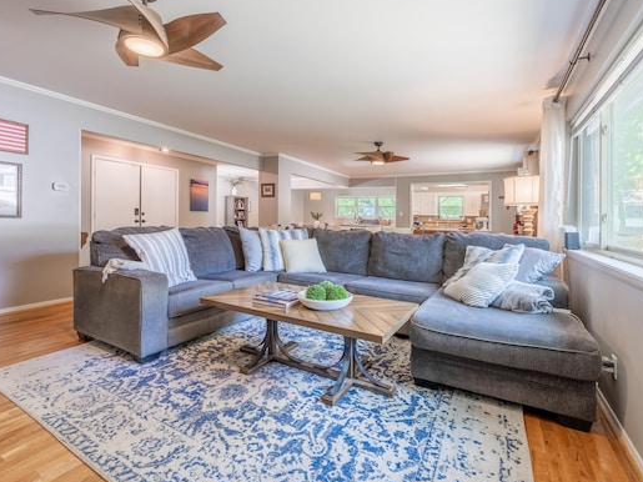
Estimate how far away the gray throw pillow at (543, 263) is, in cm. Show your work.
Edge pixels: (521, 256), (560, 264)
Actual span ≈ 29.7 cm
Span in pixels = √((560 − 521)² + (264 − 256)²) = 40 px
Focal length ≈ 330 px
Distance = focal length × actual span ÷ span in pixels = 330 × 29.7 ÷ 40 = 245.0 cm
